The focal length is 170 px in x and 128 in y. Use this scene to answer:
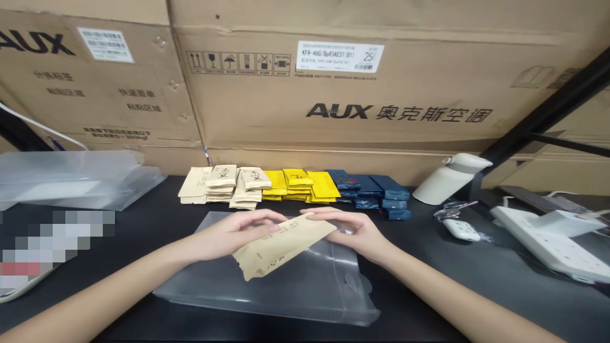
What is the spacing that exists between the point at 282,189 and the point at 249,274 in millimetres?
228

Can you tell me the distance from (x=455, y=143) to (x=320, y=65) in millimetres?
413

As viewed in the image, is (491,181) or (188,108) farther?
(491,181)

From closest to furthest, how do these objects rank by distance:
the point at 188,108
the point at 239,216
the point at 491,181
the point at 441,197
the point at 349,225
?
the point at 239,216 → the point at 349,225 → the point at 188,108 → the point at 441,197 → the point at 491,181

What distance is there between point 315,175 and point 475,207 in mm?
472

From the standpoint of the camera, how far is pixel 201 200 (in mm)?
334

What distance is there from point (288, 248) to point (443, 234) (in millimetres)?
390

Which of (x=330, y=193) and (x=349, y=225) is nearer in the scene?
(x=349, y=225)

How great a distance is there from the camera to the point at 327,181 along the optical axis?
1.327 feet

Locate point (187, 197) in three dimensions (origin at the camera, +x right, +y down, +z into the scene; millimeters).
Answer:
(-259, 77, 331)

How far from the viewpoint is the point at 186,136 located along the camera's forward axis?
360 mm

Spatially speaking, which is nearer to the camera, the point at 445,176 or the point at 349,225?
the point at 349,225

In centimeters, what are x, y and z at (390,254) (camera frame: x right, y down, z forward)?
(10.8, 14.2, 22.8)

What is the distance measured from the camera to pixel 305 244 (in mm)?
207

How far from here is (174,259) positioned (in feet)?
0.496

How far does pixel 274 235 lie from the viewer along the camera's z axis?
21.4cm

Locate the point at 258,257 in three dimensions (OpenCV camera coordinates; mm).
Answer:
(-52, 127, 174)

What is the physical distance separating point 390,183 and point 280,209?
0.948 feet

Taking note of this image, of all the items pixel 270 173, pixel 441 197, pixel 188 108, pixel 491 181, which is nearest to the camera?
pixel 188 108

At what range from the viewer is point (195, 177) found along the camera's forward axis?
1.225 feet

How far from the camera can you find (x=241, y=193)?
1.081ft

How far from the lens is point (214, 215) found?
269mm

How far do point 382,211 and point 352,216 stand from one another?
199mm
